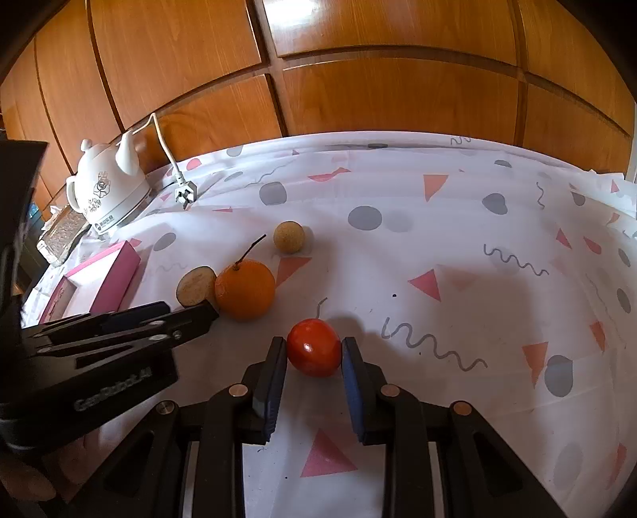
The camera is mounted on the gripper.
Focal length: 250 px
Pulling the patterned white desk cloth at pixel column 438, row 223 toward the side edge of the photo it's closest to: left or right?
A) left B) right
B) right

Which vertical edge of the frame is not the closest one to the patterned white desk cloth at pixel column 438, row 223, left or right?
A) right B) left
B) left

